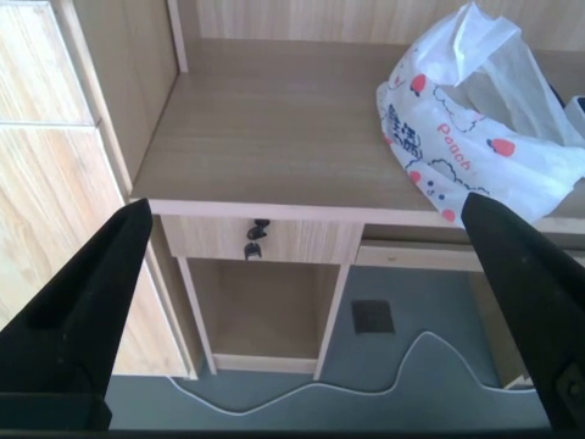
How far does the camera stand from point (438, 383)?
1.020 m

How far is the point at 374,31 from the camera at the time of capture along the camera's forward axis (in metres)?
0.761

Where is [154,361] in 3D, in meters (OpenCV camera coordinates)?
(-0.303, 0.313, 0.848)

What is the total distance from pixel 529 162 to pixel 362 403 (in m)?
0.745

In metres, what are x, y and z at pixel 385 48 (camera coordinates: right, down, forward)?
(0.175, -0.322, 0.773)

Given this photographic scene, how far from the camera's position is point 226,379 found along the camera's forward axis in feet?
3.247

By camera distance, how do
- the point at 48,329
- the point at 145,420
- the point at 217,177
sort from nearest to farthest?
the point at 48,329, the point at 217,177, the point at 145,420

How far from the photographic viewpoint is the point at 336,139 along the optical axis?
59.3 centimetres

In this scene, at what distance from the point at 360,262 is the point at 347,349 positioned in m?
0.520

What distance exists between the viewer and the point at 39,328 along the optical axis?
0.257 ft

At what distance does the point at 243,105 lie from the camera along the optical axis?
2.077ft

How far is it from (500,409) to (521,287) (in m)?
1.094

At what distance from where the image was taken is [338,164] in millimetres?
559

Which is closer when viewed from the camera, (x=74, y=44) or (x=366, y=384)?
(x=74, y=44)

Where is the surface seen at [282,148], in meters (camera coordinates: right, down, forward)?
(-0.015, -0.100, 0.573)

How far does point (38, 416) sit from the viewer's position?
6.1cm

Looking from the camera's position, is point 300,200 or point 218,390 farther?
point 218,390

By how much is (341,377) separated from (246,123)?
711mm

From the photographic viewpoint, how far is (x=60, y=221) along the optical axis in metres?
0.519

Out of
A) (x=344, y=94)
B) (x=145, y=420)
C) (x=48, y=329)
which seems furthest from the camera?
(x=145, y=420)

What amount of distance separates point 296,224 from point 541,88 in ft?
1.256

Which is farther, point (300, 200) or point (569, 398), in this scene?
point (300, 200)

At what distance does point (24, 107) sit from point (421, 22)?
667 mm
